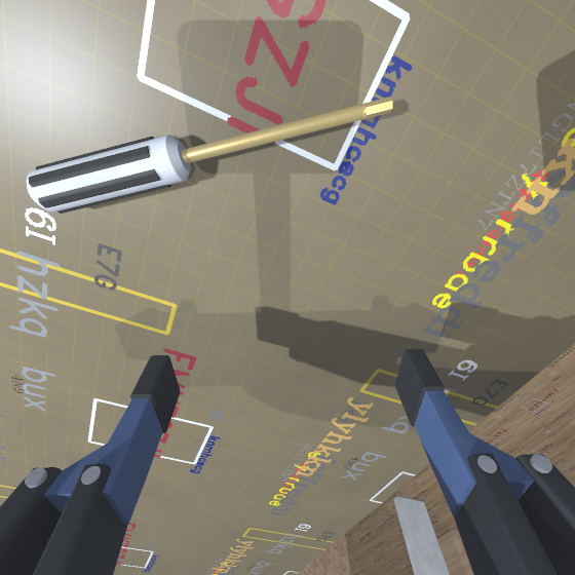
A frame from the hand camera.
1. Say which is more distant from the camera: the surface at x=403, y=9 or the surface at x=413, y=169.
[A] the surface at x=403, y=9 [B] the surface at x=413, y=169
[B]
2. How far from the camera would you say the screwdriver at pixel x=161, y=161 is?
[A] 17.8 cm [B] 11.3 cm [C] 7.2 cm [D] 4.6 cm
[B]
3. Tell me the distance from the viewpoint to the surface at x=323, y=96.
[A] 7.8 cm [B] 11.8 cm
[B]
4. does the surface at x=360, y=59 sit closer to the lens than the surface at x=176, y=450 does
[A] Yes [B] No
[A]
